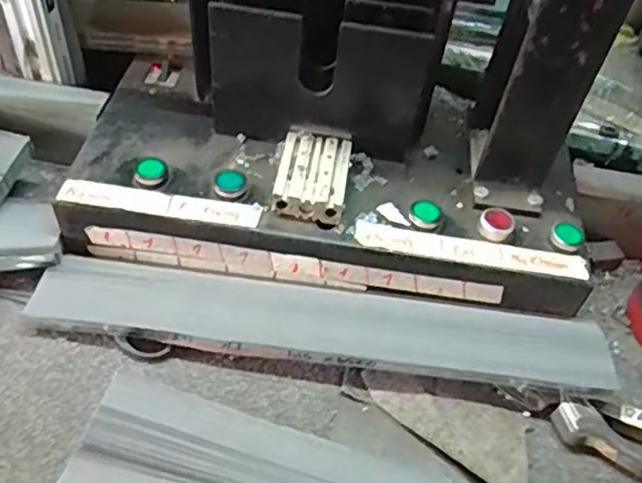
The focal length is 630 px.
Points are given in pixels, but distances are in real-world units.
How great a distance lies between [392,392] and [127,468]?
212 millimetres

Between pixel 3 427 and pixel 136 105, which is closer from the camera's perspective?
pixel 3 427

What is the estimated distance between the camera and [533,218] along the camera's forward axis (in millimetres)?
545

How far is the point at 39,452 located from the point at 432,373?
0.307m

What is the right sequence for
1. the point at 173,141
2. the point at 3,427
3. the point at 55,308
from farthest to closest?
1. the point at 173,141
2. the point at 55,308
3. the point at 3,427

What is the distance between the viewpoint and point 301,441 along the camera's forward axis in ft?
1.561

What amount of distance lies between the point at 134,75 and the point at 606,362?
1.687ft

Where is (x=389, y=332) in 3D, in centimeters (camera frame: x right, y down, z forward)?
(5.7, 7.6, 52.6)

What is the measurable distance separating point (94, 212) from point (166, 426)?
185mm

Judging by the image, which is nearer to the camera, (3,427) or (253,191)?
(3,427)

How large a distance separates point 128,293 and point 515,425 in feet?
1.110

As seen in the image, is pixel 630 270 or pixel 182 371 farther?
pixel 630 270

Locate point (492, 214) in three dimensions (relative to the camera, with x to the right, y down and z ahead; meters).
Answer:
(0.145, -0.023, 0.532)

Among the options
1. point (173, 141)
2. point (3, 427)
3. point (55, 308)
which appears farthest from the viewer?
point (173, 141)

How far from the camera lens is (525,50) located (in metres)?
0.461

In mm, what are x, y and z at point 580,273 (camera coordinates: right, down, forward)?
(213, 26, 517)

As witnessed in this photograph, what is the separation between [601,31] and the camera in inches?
17.30

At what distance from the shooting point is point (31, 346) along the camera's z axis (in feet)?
1.707

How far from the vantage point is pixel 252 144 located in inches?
22.95

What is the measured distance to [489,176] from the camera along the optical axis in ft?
1.851

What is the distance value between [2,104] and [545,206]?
516mm

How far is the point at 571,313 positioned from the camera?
0.541 metres

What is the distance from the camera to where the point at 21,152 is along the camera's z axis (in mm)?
581
